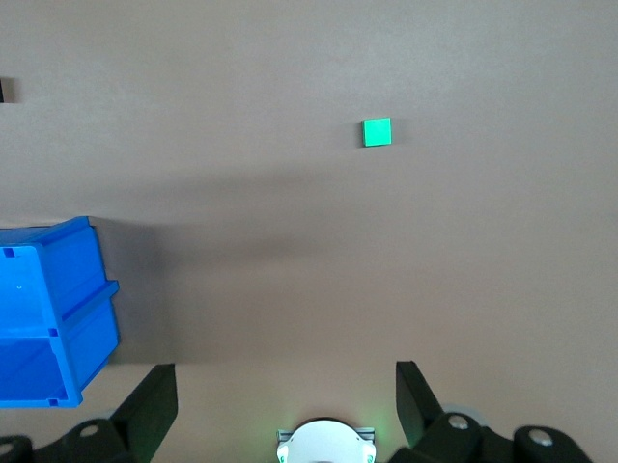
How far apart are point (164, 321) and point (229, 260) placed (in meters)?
0.171

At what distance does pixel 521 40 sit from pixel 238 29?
382 mm

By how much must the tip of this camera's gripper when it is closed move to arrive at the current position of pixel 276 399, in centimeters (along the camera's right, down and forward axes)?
(-5.4, 25.1, 52.9)

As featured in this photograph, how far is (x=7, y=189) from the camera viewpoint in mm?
597

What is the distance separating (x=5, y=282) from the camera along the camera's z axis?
0.638m

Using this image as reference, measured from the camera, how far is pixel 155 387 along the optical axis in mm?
130

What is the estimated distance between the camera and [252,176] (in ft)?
1.870

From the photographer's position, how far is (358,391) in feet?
2.220

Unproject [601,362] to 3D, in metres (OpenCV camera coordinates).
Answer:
(0.493, 0.220, 0.630)

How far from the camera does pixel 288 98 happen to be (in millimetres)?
534

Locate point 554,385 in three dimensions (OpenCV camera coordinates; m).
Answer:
(0.427, 0.268, 0.650)

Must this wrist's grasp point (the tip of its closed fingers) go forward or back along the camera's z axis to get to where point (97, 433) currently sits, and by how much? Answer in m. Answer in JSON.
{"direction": "back", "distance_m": 0.062}

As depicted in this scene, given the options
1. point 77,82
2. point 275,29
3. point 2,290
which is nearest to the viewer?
point 275,29

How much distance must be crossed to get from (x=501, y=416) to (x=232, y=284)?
0.543 metres

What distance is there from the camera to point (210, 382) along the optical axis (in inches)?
27.17

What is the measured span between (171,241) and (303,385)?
1.140 feet

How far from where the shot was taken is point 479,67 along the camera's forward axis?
0.507 meters

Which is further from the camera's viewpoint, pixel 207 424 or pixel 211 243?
pixel 207 424

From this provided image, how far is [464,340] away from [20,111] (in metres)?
0.794

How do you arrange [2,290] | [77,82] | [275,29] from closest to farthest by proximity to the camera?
[275,29] < [77,82] < [2,290]

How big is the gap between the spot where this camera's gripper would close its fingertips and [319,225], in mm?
431

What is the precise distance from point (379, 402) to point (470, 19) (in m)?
0.631

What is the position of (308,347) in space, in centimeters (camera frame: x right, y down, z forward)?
(-0.5, 20.1, 65.5)

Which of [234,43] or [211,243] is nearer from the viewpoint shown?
[234,43]

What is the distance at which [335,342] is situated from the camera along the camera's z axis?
2.131 feet

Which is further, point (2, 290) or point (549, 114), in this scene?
point (2, 290)

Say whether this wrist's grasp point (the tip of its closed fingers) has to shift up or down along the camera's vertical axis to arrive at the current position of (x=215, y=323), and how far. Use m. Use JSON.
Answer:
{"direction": "down", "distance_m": 0.099}
